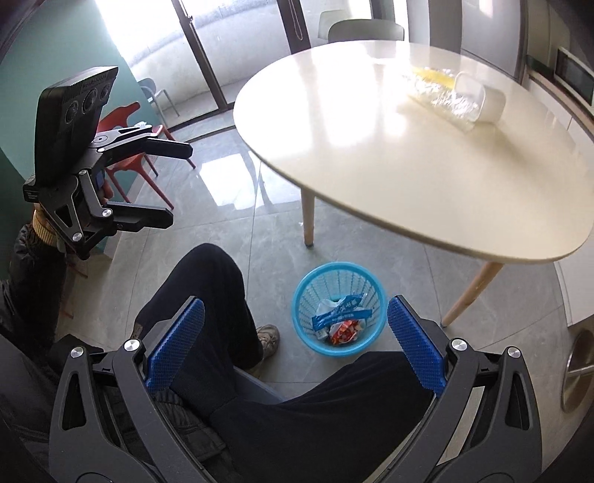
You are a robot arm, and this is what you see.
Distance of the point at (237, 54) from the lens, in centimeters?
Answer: 216.7 cm
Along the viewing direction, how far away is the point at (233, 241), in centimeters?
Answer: 110.1 cm
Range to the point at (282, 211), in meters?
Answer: 1.130 m
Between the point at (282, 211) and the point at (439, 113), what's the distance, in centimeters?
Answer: 94.3 cm
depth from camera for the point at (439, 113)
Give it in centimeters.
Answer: 22.1 cm
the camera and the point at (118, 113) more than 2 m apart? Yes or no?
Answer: No
